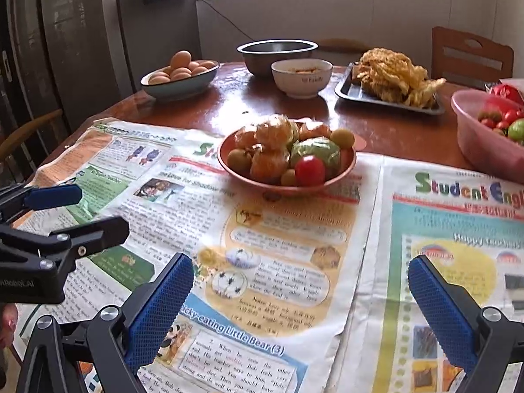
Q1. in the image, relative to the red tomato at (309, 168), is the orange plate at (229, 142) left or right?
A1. left

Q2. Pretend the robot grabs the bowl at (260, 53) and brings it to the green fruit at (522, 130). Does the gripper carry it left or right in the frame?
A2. right

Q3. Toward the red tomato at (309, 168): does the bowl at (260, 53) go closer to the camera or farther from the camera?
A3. closer

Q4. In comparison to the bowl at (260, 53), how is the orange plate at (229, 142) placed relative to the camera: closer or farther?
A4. closer

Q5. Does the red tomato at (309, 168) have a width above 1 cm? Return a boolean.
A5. true

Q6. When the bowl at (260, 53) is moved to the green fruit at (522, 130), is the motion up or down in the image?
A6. down

